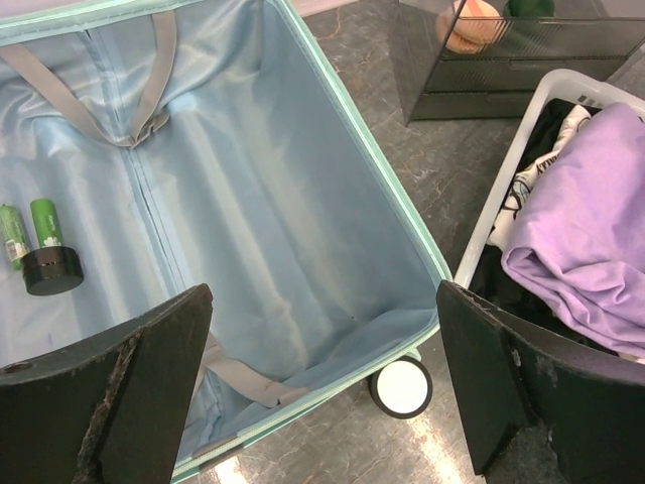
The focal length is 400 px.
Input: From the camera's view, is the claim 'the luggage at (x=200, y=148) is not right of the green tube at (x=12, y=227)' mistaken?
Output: Yes.
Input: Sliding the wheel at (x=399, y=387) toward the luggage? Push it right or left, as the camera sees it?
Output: Left.
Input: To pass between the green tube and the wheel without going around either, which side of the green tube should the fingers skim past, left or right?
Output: Right.
